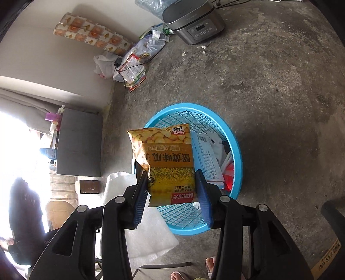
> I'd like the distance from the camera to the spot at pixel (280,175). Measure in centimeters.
25.7
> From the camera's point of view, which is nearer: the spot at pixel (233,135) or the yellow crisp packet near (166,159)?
yellow crisp packet near (166,159)
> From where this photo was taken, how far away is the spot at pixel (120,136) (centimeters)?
82.4
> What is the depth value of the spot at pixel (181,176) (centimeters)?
11.1
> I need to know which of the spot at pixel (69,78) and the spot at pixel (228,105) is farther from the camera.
spot at pixel (69,78)
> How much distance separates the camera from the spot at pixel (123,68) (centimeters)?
78.8
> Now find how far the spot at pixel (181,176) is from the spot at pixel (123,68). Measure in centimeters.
94.5
